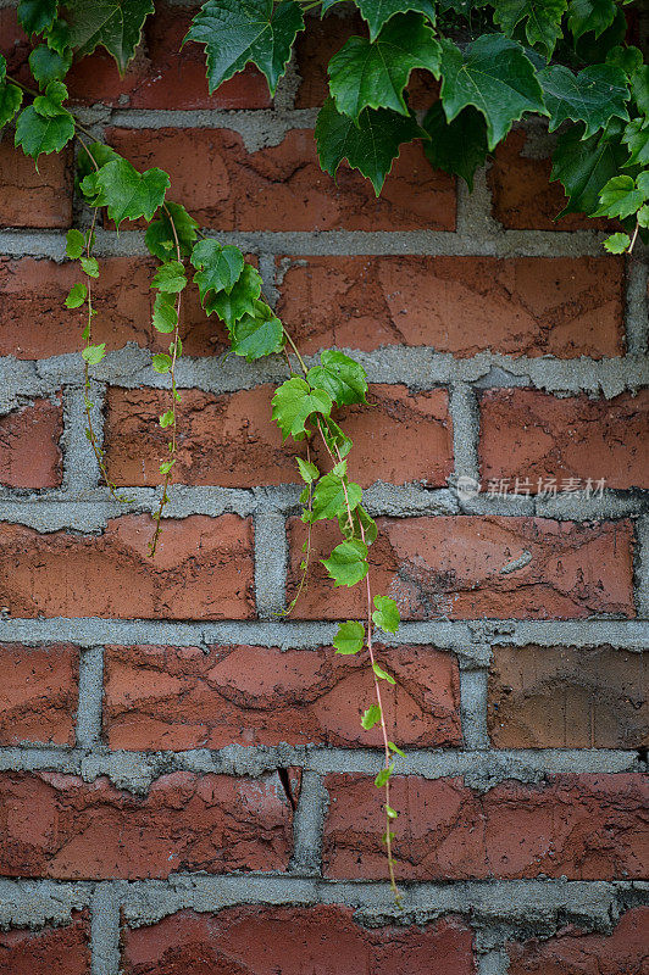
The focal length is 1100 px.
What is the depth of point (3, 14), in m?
0.676
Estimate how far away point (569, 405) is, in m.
0.683
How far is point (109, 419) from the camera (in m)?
0.680
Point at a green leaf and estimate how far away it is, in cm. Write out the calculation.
Pixel: (491, 83)
Opposite edges: (442, 46), (547, 113)
Apparent size = sqrt((547 - 442)**2 + (113 - 46)**2) = 125 px
Physical size ~ 6.8 cm
Depth = focal length * physical size / apparent size = 1100 * 6.8 / 125 = 59.8 cm
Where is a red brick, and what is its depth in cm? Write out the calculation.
Pixel: (272, 697)
Opposite edges: (106, 697), (458, 697)
Apparent size = 458 - 106 = 352 px
Physical size ~ 21.6 cm
Depth = focal length * physical size / apparent size = 1100 * 21.6 / 352 = 67.5 cm
